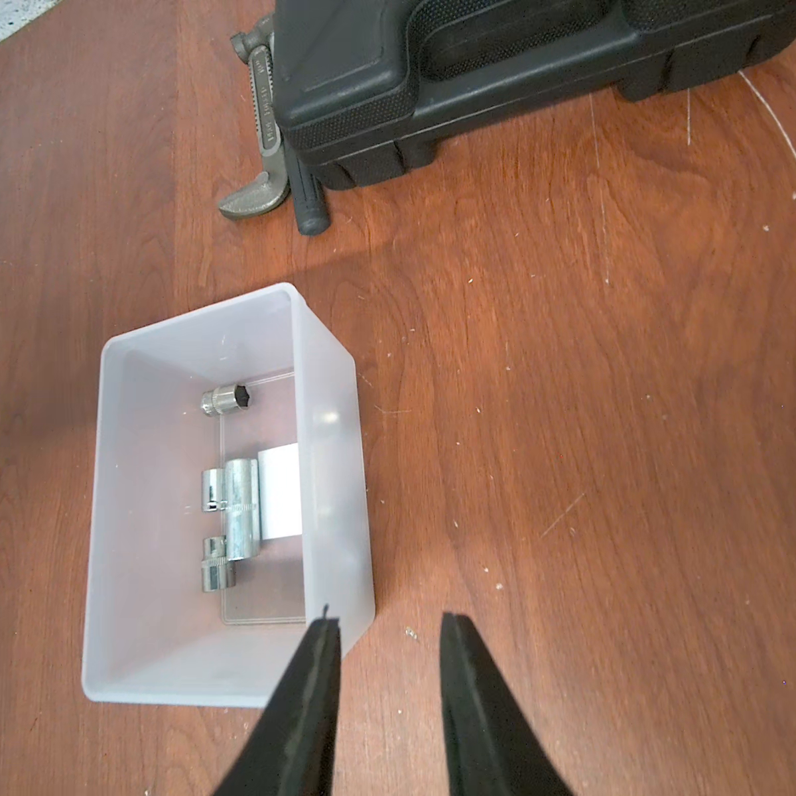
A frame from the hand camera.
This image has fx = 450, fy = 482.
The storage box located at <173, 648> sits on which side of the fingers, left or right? left
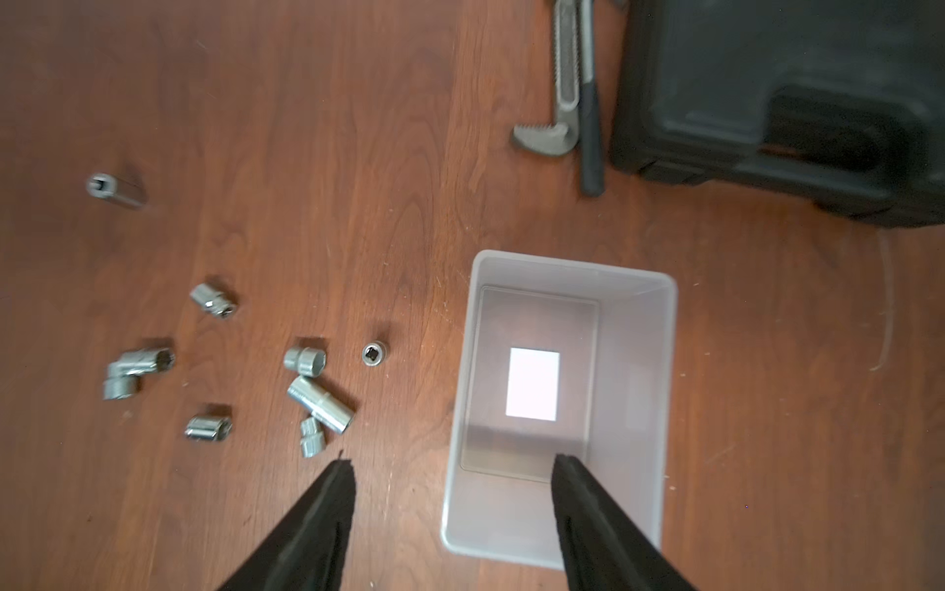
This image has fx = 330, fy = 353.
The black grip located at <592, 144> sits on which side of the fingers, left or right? right
